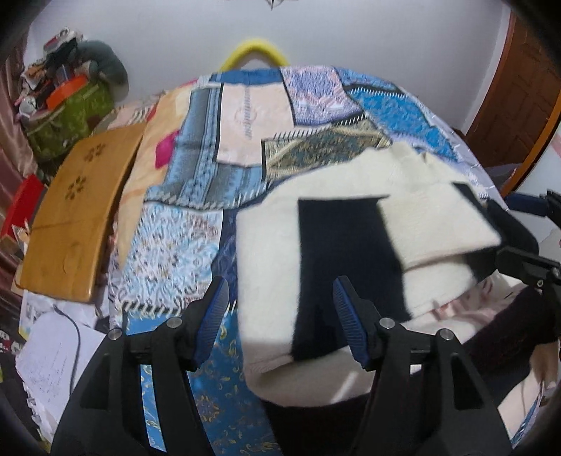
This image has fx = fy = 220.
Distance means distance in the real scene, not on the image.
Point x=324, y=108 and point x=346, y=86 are fourteen centimetres apart.
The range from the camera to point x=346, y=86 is fifty-one centimetres.
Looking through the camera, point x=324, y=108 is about forty-seven centimetres away.
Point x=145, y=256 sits twenty-two centimetres from the camera.
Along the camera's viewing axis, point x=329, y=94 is forty-nine centimetres out.
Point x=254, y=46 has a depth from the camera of ninety-four centimetres.
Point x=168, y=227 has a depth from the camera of twenty-five centimetres.
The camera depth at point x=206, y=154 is thirty-eight centimetres.
